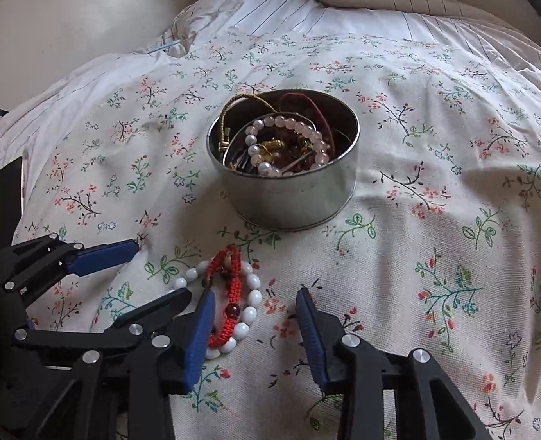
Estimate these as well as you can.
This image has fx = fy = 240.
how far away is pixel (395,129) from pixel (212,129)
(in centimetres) 15
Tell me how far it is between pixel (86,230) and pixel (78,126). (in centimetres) 20
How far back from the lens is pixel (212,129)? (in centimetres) 15
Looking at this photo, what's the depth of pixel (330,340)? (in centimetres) 7
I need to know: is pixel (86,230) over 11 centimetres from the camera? Yep.
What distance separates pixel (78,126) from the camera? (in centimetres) 26
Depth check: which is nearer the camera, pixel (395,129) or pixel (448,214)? pixel (448,214)
